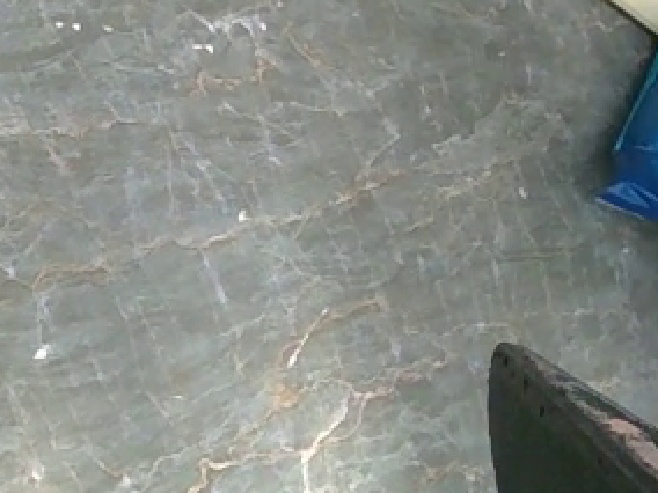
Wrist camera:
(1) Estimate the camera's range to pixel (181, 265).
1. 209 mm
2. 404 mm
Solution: 2. 404 mm
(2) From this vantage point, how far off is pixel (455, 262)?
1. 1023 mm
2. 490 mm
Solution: 2. 490 mm
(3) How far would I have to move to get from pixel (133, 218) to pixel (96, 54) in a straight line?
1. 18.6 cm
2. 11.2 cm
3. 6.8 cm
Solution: 3. 6.8 cm
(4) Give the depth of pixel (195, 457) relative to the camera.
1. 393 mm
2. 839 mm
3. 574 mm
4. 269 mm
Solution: 1. 393 mm
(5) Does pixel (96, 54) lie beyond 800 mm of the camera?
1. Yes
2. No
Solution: 2. No
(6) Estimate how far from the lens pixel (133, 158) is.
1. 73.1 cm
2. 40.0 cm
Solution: 2. 40.0 cm
